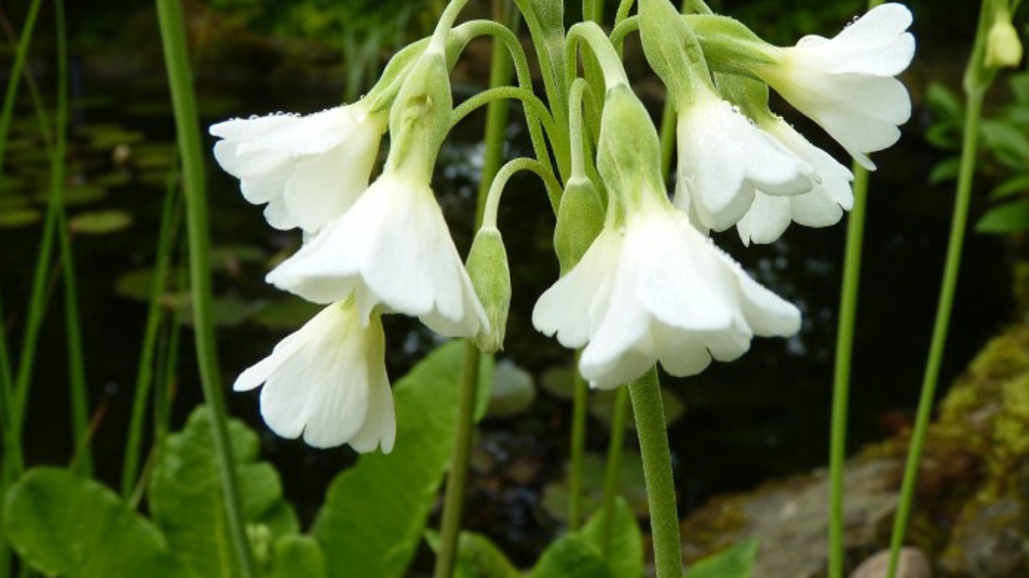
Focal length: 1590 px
Camera-to-umbel of flowers located at (578, 163) range (cm)? Roughly is fine.
18

